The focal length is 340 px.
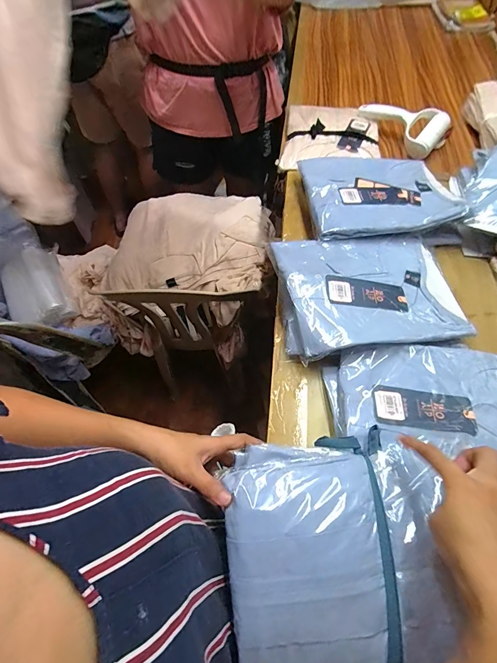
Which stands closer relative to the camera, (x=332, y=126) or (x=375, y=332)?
(x=375, y=332)

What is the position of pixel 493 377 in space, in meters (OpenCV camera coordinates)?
(0.321, 0.060, 0.439)

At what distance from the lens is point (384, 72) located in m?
0.947

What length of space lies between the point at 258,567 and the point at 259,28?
1028mm

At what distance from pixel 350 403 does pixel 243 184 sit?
0.940 m

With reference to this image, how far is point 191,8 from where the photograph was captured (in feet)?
2.210

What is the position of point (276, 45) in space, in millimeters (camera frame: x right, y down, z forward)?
(70, -725, 854)

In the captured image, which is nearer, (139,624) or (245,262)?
(139,624)

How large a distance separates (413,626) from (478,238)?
0.568m

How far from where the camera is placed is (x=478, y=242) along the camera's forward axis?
1.896 ft

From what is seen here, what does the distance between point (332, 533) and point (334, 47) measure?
1283 millimetres

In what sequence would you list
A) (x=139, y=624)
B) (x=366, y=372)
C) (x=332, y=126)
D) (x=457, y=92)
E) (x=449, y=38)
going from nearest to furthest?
(x=139, y=624) → (x=366, y=372) → (x=332, y=126) → (x=457, y=92) → (x=449, y=38)

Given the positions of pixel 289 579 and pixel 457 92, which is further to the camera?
pixel 457 92

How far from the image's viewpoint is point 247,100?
0.912m

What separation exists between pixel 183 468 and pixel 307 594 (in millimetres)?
147

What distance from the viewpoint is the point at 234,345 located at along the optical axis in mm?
1000

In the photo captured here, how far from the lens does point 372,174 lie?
0.623m

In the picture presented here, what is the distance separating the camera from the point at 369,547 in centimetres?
29.5

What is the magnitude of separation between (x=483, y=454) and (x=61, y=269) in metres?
1.191

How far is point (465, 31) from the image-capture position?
3.428 ft

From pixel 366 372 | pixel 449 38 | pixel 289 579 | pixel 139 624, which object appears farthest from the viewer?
pixel 449 38

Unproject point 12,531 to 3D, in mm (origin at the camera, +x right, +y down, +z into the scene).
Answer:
(-111, 94, 159)

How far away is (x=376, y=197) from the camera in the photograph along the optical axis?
0.592 metres
